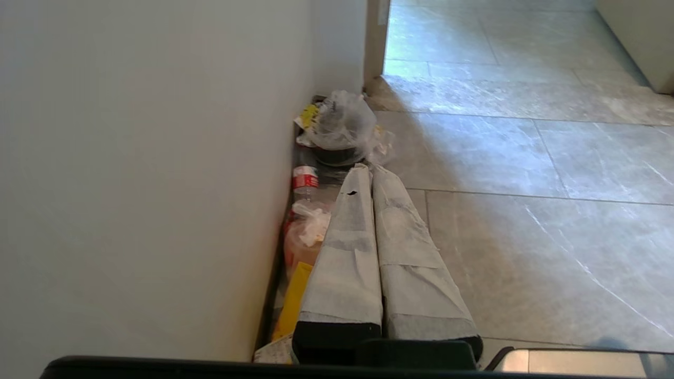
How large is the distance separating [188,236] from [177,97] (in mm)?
154

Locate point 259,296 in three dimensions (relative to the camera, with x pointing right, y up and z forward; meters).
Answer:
(-0.159, -0.213, 0.707)

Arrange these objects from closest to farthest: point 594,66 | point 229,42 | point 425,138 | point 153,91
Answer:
point 153,91, point 229,42, point 425,138, point 594,66

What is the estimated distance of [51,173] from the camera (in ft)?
0.688

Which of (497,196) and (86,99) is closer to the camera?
(86,99)

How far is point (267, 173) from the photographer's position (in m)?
0.712

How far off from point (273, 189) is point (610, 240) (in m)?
0.893

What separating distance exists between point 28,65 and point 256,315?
0.589m

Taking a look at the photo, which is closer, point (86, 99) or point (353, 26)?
point (86, 99)

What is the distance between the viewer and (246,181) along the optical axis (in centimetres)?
57.8

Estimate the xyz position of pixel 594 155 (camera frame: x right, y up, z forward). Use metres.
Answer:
(0.856, 0.129, 1.127)

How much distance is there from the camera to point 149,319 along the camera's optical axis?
0.324 meters

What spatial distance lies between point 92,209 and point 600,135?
1.470 metres

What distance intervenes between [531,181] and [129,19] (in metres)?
1.093

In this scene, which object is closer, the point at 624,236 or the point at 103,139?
the point at 103,139

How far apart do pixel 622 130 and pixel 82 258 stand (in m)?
1.566

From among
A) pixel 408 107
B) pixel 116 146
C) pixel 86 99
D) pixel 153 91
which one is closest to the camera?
pixel 86 99

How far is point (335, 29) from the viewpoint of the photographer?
1.082 meters

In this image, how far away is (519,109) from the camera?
50.99 inches

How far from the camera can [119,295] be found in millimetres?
281

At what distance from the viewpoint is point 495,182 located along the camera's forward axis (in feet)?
3.426

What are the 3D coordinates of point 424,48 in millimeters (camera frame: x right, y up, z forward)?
(419, 692, 1626)

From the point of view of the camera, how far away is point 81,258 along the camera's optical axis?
23.9 cm
